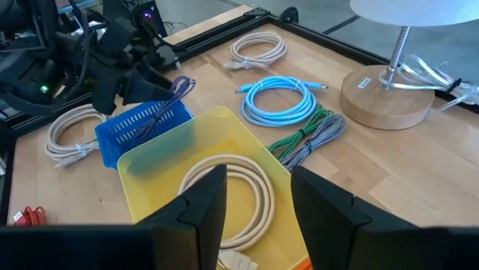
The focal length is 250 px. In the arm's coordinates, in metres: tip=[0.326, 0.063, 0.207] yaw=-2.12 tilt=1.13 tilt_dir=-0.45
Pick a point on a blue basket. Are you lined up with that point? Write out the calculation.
Blue basket: pixel (142, 123)
Where the gripper would land, going straight down: below the picture
Offset right in the picture ≈ -0.242 m
Offset up in the picture ≈ 0.279 m
Picture right, in the arm's axes = (cos(yaw), sin(yaw)) = (cos(-2.12), sin(-2.12)) = (-0.522, -0.853)
Picture up, in the arm's axes = (-sin(yaw), cos(yaw)) = (0.853, -0.522)
Move = offset right × picture right + offset up × picture up = -0.242 × (-0.522, -0.853) + 0.279 × (0.853, -0.522) = (0.364, 0.061) m
New position = tip + move = (0.326, 0.063) + (0.364, 0.061) = (0.690, 0.124) m
Length of the move = √(0.364² + 0.061²) = 0.369 m
Lined up (within 0.02 m)? 0.369 ≥ 0.02, so no
